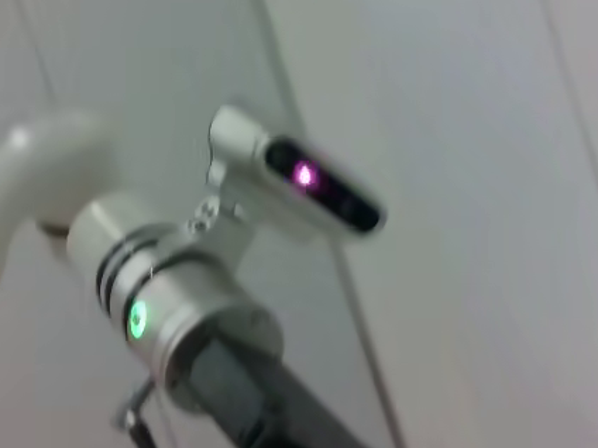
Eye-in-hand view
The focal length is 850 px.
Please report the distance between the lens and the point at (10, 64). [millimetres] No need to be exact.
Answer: It's roughly 1285 millimetres from the lens.
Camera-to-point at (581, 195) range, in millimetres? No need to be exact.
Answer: It's about 652 millimetres away.
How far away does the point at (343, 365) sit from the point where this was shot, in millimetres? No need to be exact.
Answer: 1330 millimetres, roughly.
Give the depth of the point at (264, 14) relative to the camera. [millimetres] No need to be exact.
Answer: Maybe 1304 millimetres.
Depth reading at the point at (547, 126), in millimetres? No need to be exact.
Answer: Estimated at 668 millimetres.
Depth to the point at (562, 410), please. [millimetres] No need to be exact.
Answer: About 788 millimetres.
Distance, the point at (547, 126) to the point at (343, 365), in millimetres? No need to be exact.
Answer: Estimated: 736 millimetres.
